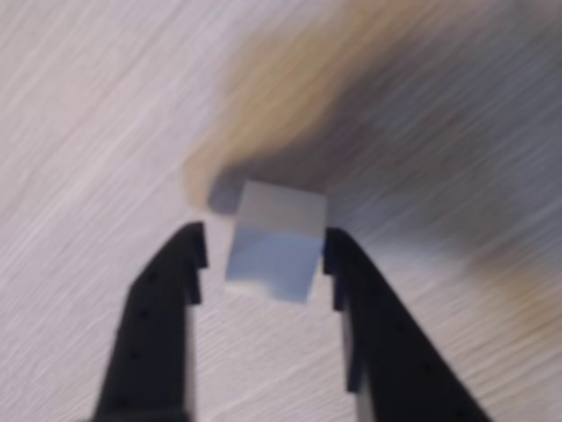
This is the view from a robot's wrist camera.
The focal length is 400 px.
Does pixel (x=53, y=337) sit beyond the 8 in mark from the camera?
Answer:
nope
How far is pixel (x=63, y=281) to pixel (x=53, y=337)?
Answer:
approx. 1.4 in
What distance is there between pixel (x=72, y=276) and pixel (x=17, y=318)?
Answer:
approx. 2.1 in
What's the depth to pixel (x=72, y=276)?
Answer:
approx. 5.3 in
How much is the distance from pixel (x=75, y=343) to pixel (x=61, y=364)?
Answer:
approx. 0.9 in
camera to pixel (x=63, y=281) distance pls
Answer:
approx. 5.4 in
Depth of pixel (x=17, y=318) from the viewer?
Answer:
approx. 5.9 in
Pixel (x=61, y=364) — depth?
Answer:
approx. 6.1 in
